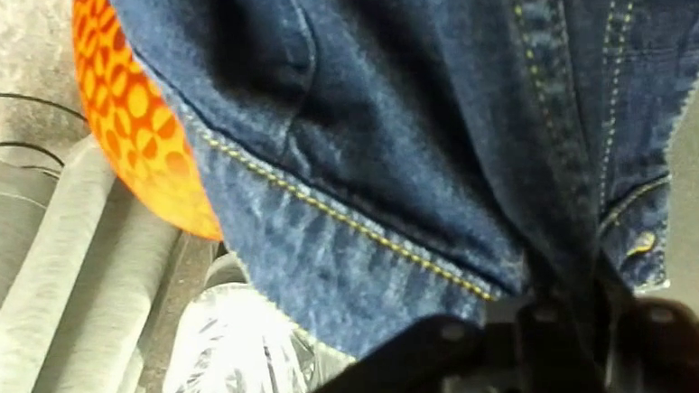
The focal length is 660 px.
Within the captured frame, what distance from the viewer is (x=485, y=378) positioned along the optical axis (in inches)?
4.64

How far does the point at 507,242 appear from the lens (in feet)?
0.503

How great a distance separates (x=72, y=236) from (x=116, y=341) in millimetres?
180

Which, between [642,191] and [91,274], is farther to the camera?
[91,274]

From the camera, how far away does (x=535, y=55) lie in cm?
14.7

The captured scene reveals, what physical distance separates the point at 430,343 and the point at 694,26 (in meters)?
0.105

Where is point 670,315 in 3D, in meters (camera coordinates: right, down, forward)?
(0.061, 0.023, 0.119)

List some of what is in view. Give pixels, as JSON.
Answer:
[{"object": "jean jacket", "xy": [372, 81]}]

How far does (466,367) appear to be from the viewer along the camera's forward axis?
0.114 m

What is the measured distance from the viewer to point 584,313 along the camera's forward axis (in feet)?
0.456

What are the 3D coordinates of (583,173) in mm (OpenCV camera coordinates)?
(54, -5, 147)

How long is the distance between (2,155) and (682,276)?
1603mm

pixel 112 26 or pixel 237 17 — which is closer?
pixel 237 17

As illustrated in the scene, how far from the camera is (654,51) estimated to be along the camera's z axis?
0.154 m

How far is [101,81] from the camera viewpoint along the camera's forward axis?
29.7cm

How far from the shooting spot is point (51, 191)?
136.0 centimetres

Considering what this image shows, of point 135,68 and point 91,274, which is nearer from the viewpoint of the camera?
point 135,68
